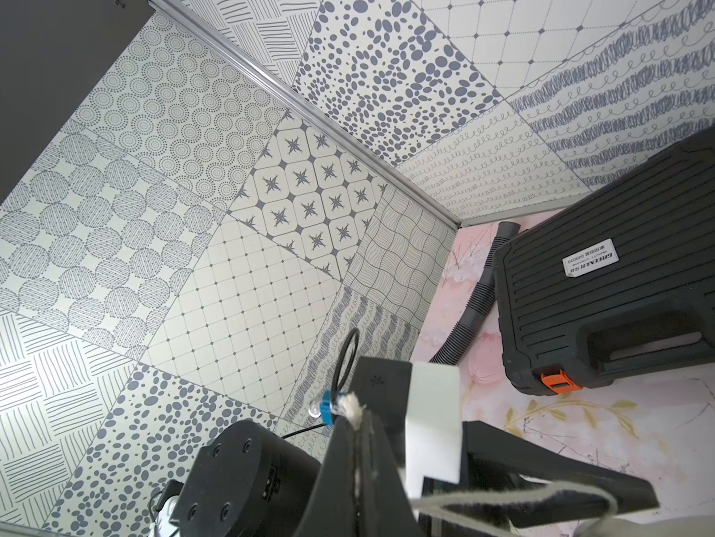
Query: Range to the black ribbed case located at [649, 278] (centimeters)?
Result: 39.0 centimetres
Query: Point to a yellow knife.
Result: I can't find the yellow knife in this picture.
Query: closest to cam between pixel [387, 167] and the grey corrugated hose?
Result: the grey corrugated hose
